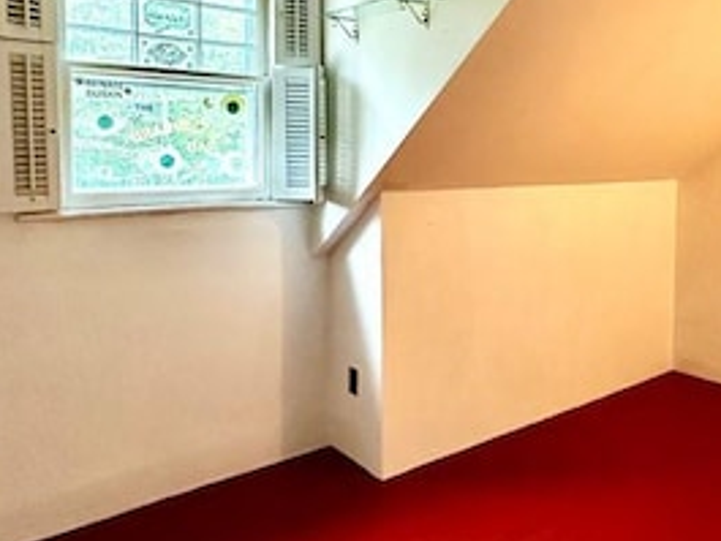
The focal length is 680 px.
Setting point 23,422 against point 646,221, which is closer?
point 23,422

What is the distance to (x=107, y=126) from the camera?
9.65 feet

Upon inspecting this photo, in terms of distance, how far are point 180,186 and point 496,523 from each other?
1932 mm

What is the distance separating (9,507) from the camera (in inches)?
116

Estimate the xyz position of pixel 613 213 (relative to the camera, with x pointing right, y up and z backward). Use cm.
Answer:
(156, 35, -388)

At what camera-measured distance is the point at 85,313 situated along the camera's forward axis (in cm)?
297

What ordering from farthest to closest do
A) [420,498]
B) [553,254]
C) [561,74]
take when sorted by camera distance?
1. [553,254]
2. [420,498]
3. [561,74]

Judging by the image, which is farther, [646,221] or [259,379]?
[646,221]

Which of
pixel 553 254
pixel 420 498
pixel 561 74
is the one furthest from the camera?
pixel 553 254

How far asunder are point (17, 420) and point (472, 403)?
6.23 ft

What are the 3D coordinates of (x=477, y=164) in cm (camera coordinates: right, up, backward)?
(56, 50, -304)

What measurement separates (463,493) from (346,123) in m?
1.70

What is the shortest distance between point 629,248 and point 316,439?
6.98ft

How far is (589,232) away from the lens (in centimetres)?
378

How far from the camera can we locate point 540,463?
3271 millimetres

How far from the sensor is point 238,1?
3.12m

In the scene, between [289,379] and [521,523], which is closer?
[521,523]

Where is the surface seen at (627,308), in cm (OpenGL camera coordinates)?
(170, -23, -407)

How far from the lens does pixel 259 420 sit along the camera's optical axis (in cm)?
344

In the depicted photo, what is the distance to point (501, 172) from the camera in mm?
3191

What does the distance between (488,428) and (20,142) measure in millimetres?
2432

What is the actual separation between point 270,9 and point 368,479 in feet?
7.12

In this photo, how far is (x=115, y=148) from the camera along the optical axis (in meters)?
2.97
